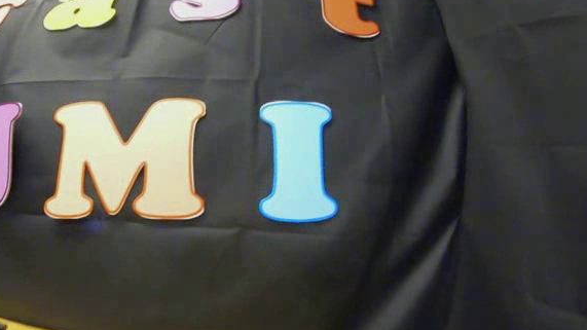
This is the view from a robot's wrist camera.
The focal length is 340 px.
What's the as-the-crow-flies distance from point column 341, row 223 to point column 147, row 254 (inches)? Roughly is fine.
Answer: 19 inches or so.
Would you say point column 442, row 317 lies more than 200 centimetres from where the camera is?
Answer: no
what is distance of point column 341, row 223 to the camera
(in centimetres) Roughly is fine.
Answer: Looks like 80 centimetres.
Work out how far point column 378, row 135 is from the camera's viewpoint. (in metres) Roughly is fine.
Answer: Depth: 0.89 metres.
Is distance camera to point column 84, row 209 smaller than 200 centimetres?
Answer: yes
